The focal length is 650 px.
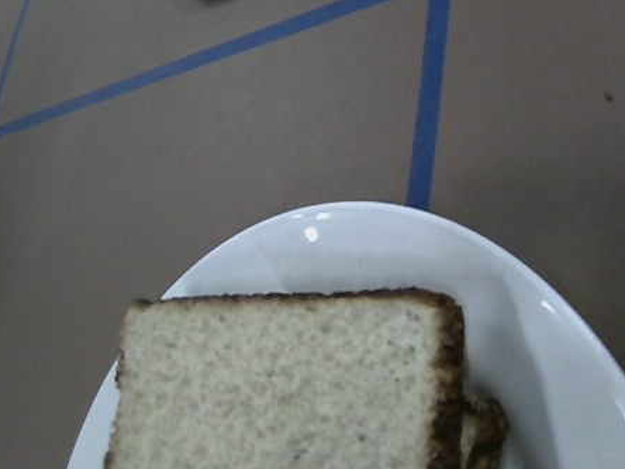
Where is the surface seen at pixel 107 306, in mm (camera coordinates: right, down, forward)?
(-104, 37, 343)

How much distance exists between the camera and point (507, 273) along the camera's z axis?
0.540 feet

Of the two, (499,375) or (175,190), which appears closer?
(499,375)

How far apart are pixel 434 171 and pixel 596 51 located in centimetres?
6.8

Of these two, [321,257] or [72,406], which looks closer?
[321,257]

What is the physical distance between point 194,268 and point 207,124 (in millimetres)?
113

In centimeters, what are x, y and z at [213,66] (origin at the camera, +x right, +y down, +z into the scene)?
(-5.2, -8.9, 35.3)

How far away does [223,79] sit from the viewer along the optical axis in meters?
0.343

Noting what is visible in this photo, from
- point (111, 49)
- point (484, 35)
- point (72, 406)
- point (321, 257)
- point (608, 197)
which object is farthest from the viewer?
point (111, 49)

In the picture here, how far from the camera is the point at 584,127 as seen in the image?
0.204 m

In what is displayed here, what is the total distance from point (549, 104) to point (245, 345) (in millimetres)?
129

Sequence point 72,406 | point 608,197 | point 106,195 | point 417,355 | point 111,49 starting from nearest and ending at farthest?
point 417,355 < point 608,197 < point 72,406 < point 106,195 < point 111,49

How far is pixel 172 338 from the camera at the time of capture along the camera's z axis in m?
0.184

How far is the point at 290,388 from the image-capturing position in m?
0.164

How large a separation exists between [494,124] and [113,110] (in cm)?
26.1

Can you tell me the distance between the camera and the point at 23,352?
0.382 meters

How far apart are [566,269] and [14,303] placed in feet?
1.102

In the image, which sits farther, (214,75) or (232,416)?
(214,75)

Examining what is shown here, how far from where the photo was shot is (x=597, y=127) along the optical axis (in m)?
0.201

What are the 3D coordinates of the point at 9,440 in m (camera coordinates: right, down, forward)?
(-0.162, 0.110, 0.362)

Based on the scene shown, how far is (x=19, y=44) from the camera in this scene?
0.540 m

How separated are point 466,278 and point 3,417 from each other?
0.997 ft

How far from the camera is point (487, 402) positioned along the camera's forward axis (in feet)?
0.555
